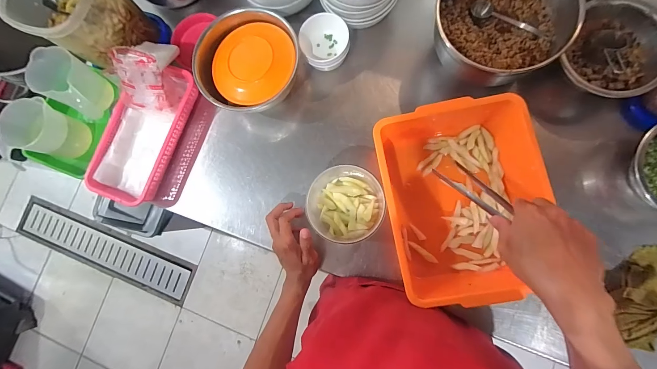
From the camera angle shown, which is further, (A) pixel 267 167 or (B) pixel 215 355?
(B) pixel 215 355

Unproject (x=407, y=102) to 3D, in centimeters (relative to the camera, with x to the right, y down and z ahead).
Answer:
(17.9, -18.6, 67.1)

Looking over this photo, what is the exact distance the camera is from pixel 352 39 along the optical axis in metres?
0.618

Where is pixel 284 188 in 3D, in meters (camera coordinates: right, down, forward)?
(-0.088, 0.008, 0.590)

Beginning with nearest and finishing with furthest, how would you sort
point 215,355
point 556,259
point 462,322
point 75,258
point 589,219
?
point 556,259 → point 462,322 → point 589,219 → point 215,355 → point 75,258

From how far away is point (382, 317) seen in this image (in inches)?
14.75

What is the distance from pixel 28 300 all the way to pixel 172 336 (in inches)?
29.45

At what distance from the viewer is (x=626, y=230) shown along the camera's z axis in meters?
0.502

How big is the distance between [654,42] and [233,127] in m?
0.749

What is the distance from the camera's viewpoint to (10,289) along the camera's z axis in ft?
4.929

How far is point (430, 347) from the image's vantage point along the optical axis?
31.1cm

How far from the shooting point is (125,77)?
1.693ft

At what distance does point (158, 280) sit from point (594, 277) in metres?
1.637

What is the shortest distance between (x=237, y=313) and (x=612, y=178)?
138.6cm

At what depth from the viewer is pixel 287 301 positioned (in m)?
0.495

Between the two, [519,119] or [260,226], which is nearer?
[519,119]

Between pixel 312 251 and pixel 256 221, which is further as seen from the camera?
pixel 256 221

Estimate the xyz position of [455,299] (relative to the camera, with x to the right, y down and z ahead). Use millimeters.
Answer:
(185, 168, 434)

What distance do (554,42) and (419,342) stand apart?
1.699 feet

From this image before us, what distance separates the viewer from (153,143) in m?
0.627

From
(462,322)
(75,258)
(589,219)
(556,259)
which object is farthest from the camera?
(75,258)

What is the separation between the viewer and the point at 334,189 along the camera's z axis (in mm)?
542

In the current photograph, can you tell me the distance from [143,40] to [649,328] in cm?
99.6
